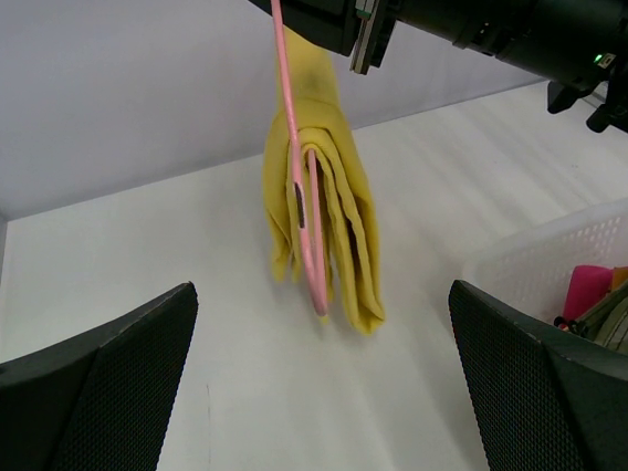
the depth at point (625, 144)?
69.0 centimeters

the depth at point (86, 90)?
59.3 centimeters

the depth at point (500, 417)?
10.5 centimeters

